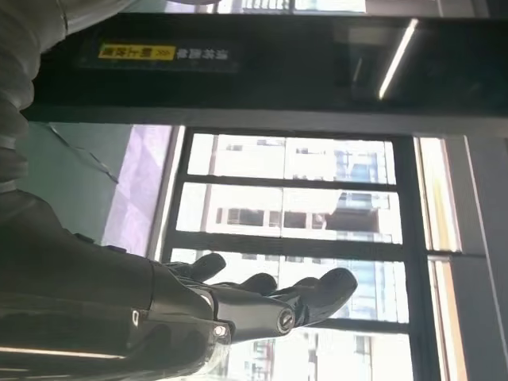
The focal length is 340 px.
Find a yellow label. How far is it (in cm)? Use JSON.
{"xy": [113, 51], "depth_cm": 38.1}
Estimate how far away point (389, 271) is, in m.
2.445
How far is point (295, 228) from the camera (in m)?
2.595
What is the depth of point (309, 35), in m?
0.373
